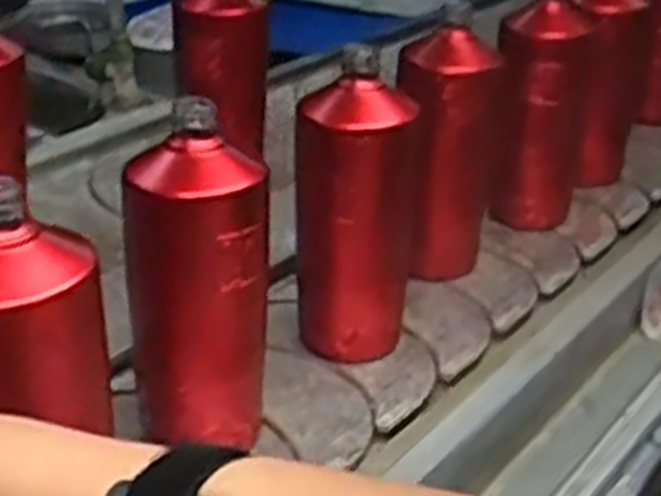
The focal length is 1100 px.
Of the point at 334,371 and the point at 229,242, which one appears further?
the point at 334,371

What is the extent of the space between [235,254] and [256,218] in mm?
28

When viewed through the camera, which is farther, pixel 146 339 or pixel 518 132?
pixel 518 132

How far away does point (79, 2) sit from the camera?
1.43 metres

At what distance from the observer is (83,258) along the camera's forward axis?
52.1 centimetres

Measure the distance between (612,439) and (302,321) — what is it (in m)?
0.23

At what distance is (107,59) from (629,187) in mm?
600

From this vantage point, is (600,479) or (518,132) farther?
(518,132)

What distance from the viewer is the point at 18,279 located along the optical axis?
0.50m

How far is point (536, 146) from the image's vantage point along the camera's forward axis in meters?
0.97

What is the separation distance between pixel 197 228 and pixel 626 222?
0.52 m

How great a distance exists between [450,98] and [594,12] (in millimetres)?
225

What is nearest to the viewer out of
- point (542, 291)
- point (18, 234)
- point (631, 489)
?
point (18, 234)

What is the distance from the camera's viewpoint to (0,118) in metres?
0.80

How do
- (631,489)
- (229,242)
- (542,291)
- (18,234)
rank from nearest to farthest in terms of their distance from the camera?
(18,234) < (229,242) < (631,489) < (542,291)

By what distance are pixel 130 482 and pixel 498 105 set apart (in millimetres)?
625

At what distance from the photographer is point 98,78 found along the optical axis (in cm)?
127.6

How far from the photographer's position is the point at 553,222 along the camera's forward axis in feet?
3.30

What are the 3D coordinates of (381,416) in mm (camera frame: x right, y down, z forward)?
(33, 107, 704)

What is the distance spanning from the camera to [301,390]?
739mm

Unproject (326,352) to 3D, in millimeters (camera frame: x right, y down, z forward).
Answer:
(-3, 73, 778)

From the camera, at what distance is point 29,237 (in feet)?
1.65

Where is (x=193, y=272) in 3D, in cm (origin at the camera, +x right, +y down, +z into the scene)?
(-7.6, 1.3, 61.5)
